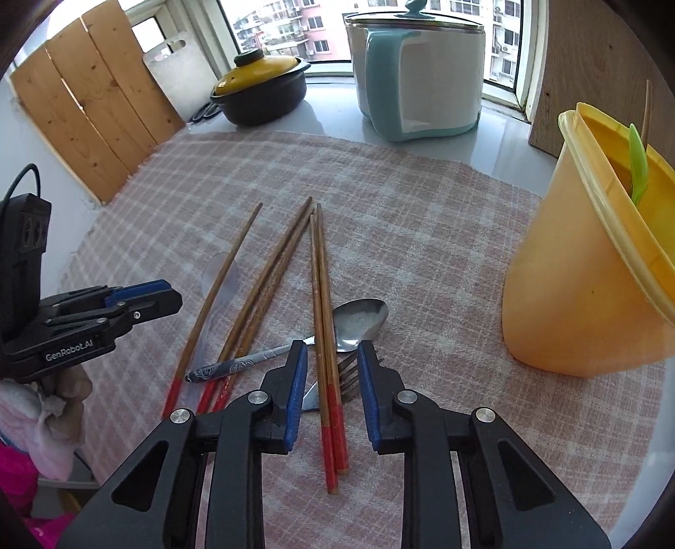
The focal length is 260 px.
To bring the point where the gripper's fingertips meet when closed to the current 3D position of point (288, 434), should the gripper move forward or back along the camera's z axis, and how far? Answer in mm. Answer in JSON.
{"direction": "back", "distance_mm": 62}

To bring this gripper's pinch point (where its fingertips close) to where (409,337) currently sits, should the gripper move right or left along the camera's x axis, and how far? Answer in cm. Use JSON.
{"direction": "right", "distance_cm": 5.1}

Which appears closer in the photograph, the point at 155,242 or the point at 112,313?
the point at 112,313

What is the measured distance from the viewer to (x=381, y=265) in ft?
0.650

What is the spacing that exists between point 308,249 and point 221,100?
30.3 centimetres

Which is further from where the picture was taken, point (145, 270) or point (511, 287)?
point (145, 270)

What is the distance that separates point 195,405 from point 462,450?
0.635 ft

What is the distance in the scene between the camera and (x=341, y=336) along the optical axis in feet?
0.568

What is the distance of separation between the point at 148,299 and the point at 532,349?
0.253 meters

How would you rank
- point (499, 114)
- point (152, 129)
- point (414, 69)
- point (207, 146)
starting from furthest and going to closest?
point (152, 129) > point (207, 146) > point (499, 114) > point (414, 69)

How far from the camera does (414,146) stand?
260mm

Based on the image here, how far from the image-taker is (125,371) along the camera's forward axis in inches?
7.79

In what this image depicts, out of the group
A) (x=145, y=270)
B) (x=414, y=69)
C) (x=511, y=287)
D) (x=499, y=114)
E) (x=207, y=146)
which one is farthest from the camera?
(x=207, y=146)

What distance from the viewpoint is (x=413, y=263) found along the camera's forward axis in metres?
0.194

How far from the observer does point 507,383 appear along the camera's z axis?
0.456ft

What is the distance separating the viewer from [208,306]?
0.675ft

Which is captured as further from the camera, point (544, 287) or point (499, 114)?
point (499, 114)

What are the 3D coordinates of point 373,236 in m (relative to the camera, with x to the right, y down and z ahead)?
(0.034, -0.037, 0.212)

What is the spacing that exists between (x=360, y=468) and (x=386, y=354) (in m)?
0.080

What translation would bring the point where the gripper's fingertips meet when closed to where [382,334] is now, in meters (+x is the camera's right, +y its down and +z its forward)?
(0.033, 0.000, 0.045)

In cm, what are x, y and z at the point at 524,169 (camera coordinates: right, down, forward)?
(22.5, -13.2, 22.3)

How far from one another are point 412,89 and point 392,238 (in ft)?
0.523

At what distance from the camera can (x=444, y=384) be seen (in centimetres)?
15.0

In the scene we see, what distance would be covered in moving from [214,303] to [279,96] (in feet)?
1.034

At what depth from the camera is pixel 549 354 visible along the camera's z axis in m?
0.108

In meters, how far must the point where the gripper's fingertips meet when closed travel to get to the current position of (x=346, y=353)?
0.044

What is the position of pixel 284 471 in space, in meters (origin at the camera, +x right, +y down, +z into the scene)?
(-0.034, 0.130, 0.141)
